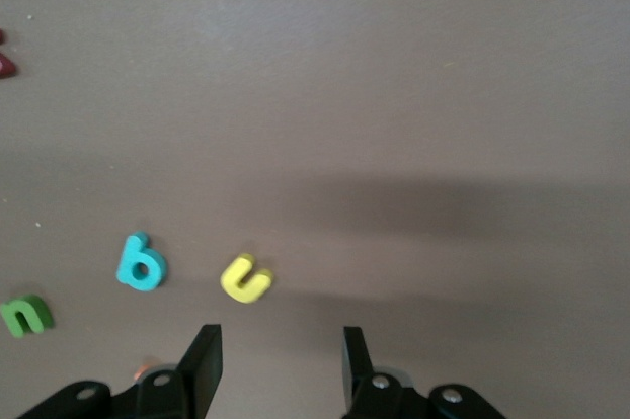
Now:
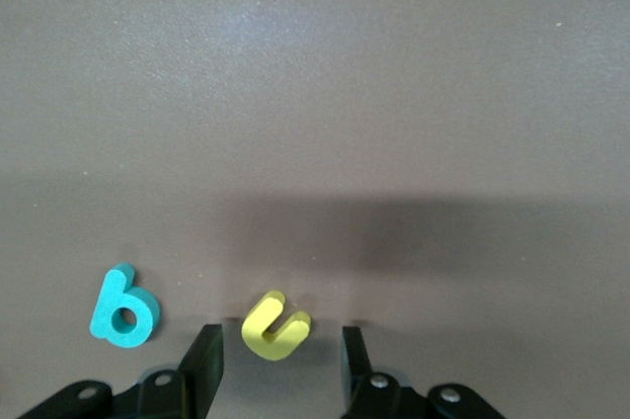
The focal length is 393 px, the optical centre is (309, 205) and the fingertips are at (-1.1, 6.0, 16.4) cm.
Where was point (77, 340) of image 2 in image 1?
[108, 284]
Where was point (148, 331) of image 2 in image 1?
[157, 280]
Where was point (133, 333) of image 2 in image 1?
[146, 280]
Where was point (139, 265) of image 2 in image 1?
[152, 232]
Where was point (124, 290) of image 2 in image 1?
[140, 250]
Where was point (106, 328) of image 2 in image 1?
[128, 276]
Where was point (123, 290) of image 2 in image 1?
[139, 250]
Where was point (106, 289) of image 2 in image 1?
[127, 249]
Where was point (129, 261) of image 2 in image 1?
[143, 229]
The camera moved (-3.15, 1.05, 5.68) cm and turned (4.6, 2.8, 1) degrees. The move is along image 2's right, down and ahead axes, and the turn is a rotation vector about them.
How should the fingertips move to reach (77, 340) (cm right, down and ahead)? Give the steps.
In image 1: (108, 284)
Lens distortion: small
Corrected for the turn = (108, 284) rotated by (-4.6, -2.8, -1) degrees = (80, 324)
Shift in y = 324 - 340 = -16 px
Pixels from centre = 324 - 205 = 119 px
Depth = (focal length × move down - pixels from centre × move ahead) / shift = (393 × 1.05 - 119 × 5.68) / (-16) = (412.65 - 675.92) / (-16) = -263.27 / (-16) = 16.5 cm
Right of the camera = (x - centre x) × depth / focal length = (77 - 309) × 16.5 / 393 = -9.7 cm
Down from the camera = (y - centre y) × depth / focal length = (340 - 205) × 16.5 / 393 = 5.7 cm
Offset = (right, down, depth) - fingertips = (-9.7, 5.7, 16.5) - (-1.1, 6.0, 16.4) = (-8.6, -0.3, 0.1) cm
Between the fingers? no
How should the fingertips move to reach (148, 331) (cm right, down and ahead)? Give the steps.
In image 1: (157, 280)
Lens distortion: small
Corrected for the turn = (157, 280) rotated by (-4.6, -2.8, -1) degrees = (133, 318)
Shift in x = 133 - 148 = -15 px
Pixels from centre = 133 - 309 = -176 px
Depth = (focal length × move right - pixels from centre × move ahead) / shift = (393 × (-3.15) - (-176) × 5.68) / (-15) = (-1237.95 - (-999.68)) / (-15) = -238.27 / (-15) = 15.9 cm
Right of the camera = (x - centre x) × depth / focal length = (148 - 309) × 15.9 / 393 = -6.5 cm
Down from the camera = (y - centre y) × depth / focal length = (331 - 205) × 15.9 / 393 = 5.1 cm
Offset = (right, down, depth) - fingertips = (-6.5, 5.1, 15.9) - (-1.1, 6.0, 16.4) = (-5.4, -0.9, -0.5) cm
Between the fingers? no
